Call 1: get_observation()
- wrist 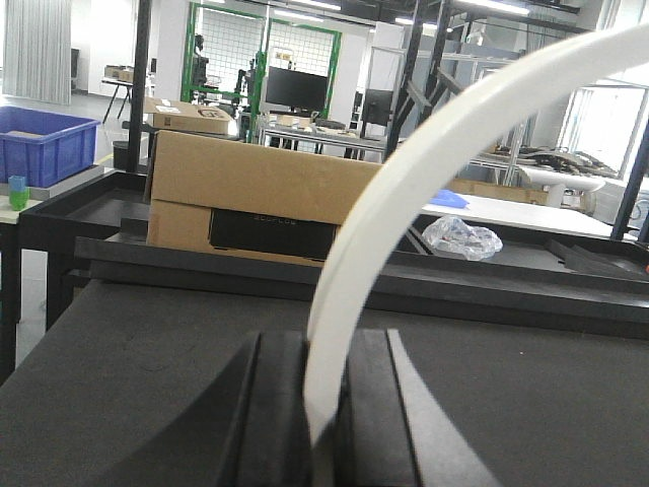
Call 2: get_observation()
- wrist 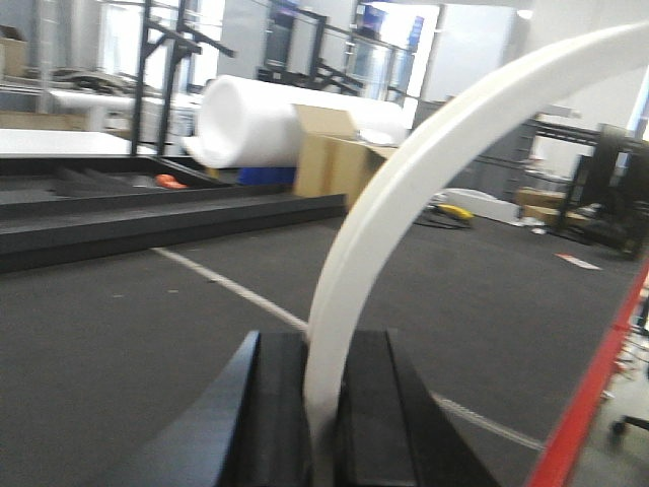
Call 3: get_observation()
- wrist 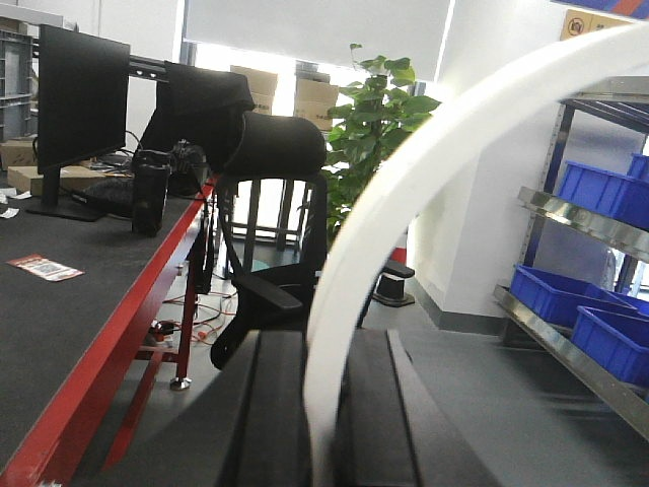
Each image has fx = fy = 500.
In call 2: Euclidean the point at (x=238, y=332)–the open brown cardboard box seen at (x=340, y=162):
102.4 centimeters
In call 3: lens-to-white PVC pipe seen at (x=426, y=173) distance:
8.5 centimeters
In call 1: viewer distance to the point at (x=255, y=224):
95.3 centimeters
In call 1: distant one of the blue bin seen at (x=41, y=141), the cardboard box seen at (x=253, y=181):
The blue bin
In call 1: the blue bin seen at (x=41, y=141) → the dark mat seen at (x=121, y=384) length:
99.4 centimeters
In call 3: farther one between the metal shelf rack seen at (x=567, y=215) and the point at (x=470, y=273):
The point at (x=470, y=273)
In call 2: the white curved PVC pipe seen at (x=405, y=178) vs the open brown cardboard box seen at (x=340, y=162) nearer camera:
The white curved PVC pipe
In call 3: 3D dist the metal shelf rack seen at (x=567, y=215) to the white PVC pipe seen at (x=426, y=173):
225.9 centimeters
